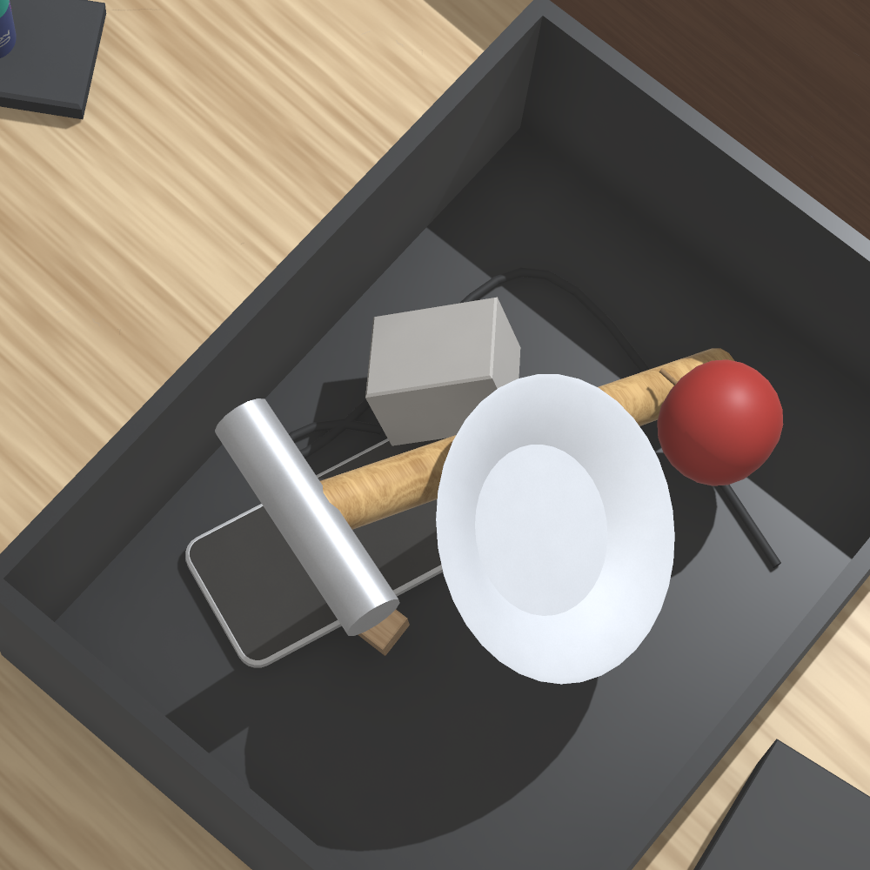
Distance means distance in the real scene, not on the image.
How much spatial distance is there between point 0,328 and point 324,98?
0.214 metres

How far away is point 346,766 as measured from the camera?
120.0cm

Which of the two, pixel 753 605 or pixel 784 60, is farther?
pixel 784 60

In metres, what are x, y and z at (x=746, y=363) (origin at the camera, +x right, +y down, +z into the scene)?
(0.161, -0.037, 1.289)

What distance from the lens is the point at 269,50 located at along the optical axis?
4.396 feet

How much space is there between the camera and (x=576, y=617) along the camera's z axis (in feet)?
3.802

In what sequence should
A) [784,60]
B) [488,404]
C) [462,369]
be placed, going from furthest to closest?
[784,60] > [462,369] > [488,404]

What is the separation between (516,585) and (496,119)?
0.268 m

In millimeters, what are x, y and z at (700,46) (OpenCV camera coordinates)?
(203, -297, 1900)

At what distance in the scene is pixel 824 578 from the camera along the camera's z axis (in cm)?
124.9

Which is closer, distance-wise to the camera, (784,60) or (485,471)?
(485,471)

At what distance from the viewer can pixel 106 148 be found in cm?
131.3

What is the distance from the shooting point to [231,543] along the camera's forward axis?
1.228 m

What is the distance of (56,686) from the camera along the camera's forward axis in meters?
1.170

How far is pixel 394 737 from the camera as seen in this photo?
120.6cm

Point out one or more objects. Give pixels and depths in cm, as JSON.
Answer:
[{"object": "plate", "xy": [555, 528], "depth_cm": 116.0}, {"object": "hammer", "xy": [372, 491], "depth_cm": 109.7}]

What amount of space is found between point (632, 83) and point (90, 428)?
0.321 m

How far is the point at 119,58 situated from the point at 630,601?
1.360ft
